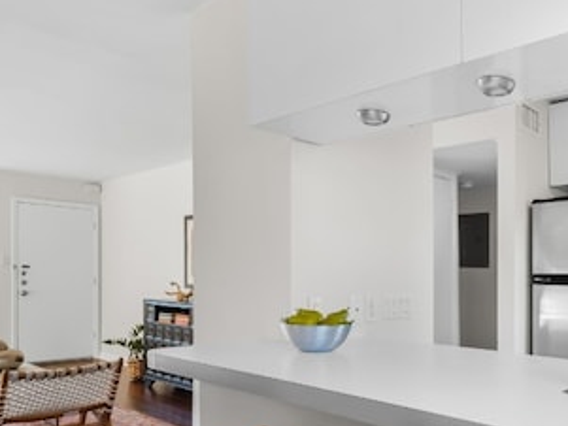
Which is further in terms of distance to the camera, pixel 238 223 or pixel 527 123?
pixel 527 123

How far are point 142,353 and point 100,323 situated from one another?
1682 mm

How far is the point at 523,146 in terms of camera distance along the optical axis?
3.60 meters

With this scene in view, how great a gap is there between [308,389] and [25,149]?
5.38 meters

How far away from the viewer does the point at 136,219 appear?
23.5ft

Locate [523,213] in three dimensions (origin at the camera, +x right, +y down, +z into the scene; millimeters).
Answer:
(1503, 6, 3542)

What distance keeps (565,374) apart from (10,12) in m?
2.68

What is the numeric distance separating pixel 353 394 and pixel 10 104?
3971mm

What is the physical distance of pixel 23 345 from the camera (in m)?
7.09

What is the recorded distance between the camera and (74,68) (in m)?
3.57

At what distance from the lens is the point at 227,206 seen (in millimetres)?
2296

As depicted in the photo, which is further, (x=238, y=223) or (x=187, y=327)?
(x=187, y=327)

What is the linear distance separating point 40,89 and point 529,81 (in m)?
3.33

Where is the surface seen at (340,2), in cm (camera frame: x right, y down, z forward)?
(16, -57, 168)

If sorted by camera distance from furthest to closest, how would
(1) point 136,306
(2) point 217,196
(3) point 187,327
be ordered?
(1) point 136,306 > (3) point 187,327 > (2) point 217,196

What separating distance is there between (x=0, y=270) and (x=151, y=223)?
174 centimetres

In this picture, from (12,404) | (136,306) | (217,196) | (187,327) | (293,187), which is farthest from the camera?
(136,306)

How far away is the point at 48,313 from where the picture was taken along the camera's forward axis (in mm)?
7325

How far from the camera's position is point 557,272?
3365 mm

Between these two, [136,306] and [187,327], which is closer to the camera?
[187,327]

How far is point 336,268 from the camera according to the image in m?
2.08

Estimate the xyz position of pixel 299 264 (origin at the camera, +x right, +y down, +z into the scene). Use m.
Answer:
(0.06, 0.18, 1.96)

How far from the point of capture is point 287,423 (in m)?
1.67
